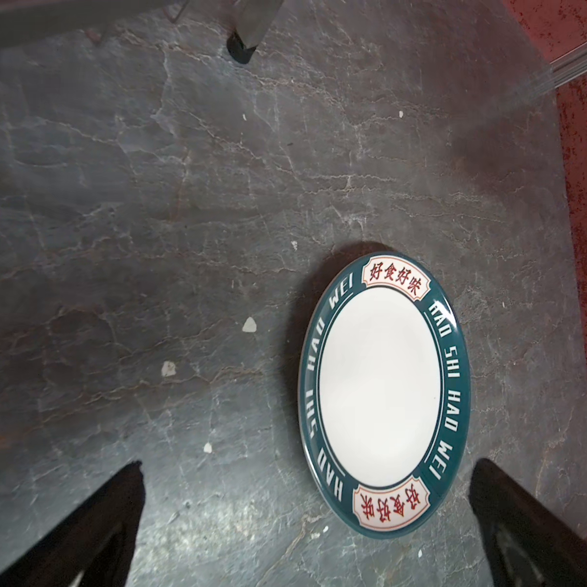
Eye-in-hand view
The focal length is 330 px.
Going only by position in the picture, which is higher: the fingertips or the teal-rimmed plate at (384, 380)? The teal-rimmed plate at (384, 380).
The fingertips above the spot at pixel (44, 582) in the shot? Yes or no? Yes.
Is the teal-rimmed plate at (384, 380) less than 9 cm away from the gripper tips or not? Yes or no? No.
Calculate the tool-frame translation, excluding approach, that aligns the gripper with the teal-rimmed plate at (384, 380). 6.0 cm right and 7.8 cm down.
